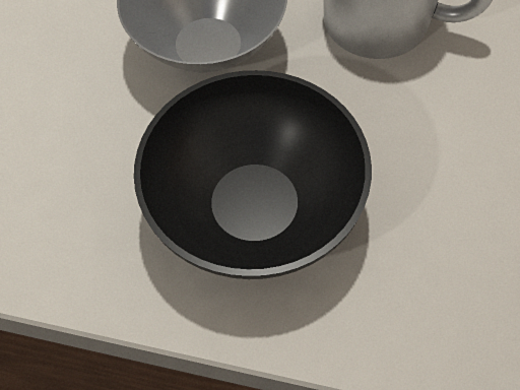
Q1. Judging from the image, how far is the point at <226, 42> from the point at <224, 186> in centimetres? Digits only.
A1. 10.0

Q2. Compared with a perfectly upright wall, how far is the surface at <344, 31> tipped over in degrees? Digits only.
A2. 4

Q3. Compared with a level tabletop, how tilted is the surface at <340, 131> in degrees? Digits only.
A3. 66

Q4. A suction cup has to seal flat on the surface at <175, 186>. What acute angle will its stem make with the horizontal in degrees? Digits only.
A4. 47

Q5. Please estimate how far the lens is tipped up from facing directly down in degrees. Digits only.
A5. 28

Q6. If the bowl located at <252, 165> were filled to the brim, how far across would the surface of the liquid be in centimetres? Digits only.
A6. 11.1

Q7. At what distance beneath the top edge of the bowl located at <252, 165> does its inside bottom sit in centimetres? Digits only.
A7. 3.9

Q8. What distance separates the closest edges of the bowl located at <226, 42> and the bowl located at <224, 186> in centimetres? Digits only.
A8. 0.7

